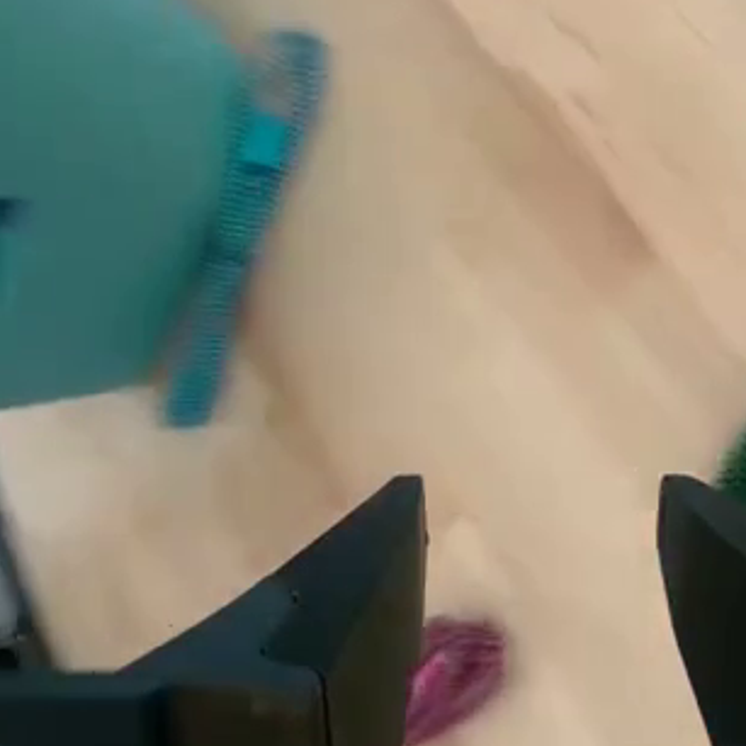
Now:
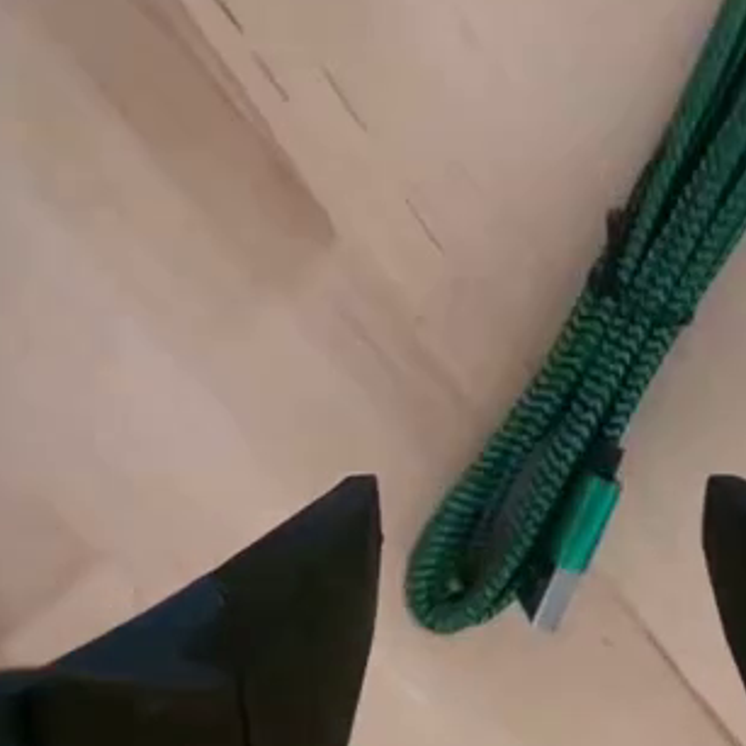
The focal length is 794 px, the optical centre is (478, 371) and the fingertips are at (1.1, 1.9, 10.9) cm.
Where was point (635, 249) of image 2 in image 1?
out of view
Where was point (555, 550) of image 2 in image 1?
out of view
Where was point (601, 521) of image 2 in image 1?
out of view
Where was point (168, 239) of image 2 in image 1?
[536, 270]
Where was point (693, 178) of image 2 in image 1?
out of view
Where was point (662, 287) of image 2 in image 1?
out of view
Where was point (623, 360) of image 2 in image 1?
out of view
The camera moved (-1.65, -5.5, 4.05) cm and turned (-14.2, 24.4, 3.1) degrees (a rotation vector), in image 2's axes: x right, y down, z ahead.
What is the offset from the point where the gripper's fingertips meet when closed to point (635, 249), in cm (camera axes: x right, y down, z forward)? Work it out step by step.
Same point in image 1: out of view, so can't triangulate
Depth by eye ≈ 13.5 cm
Right of the camera = (x - centre x) · depth / focal length = (635 - 478) · 13.5 / 794 = 2.7 cm
Down from the camera = (y - centre y) · depth / focal length = (249 - 371) · 13.5 / 794 = -2.1 cm
From the fingertips = (right, down, depth) - fingertips = (2.7, -2.1, 13.5) - (1.1, 1.9, 10.9) = (1.6, -4.0, 2.6) cm
Between the fingers? no
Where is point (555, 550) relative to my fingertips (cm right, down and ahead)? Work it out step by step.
Same point in image 1: out of view, so can't triangulate
Depth by eye ≈ 14.4 cm
Right of the camera = (x - centre x) · depth / focal length = (555 - 478) · 14.4 / 794 = 1.4 cm
Down from the camera = (y - centre y) · depth / focal length = (550 - 371) · 14.4 / 794 = 3.2 cm
From the fingertips = (right, down, depth) - fingertips = (1.4, 3.2, 14.4) - (1.1, 1.9, 10.9) = (0.3, 1.3, 3.5) cm
Between the fingers? no
